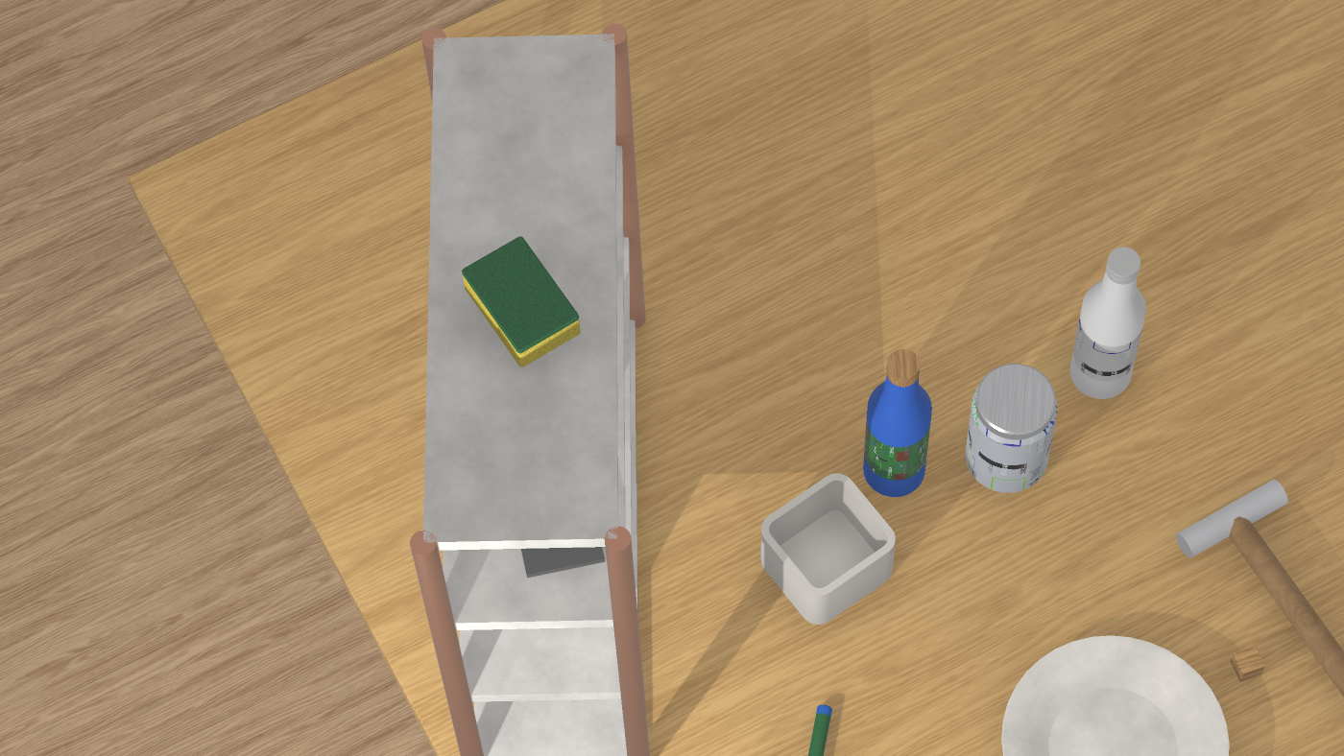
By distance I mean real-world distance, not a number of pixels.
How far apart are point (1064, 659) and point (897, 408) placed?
0.948 feet

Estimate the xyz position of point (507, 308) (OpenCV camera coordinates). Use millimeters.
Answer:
(-132, -56, 2676)

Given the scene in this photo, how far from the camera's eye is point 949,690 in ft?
10.258

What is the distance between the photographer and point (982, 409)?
122.22 inches

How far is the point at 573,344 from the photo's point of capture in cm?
269.7

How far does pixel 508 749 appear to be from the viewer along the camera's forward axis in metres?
3.094

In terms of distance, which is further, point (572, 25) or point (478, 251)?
point (572, 25)

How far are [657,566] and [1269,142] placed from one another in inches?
30.27

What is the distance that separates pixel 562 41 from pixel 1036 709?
2.576 feet

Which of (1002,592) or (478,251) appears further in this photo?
(1002,592)

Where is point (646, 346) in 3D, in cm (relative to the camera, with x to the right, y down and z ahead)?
(-2.5, -3.1, 329.0)

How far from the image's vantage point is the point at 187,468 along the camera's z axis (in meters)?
4.071

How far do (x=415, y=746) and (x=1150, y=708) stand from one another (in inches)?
43.29

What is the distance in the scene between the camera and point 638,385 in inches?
128.81

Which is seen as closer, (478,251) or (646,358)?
(478,251)

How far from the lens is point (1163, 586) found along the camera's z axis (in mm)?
3167

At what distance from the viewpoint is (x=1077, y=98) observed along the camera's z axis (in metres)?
3.402
